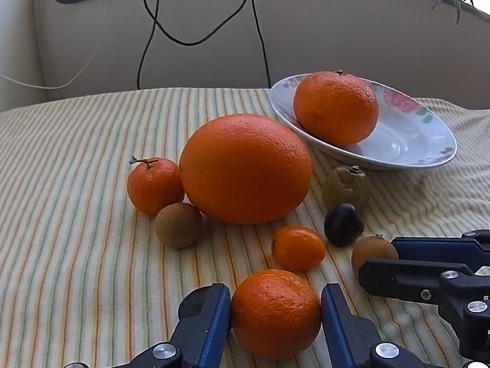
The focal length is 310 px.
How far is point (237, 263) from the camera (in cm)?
16.6
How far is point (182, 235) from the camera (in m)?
0.162
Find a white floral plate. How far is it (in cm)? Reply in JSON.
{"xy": [409, 137], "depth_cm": 28.2}
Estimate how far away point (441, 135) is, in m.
0.262
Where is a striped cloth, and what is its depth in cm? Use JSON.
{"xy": [28, 267], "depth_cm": 13.9}
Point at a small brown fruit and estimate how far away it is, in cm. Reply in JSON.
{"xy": [179, 224], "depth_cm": 16.1}
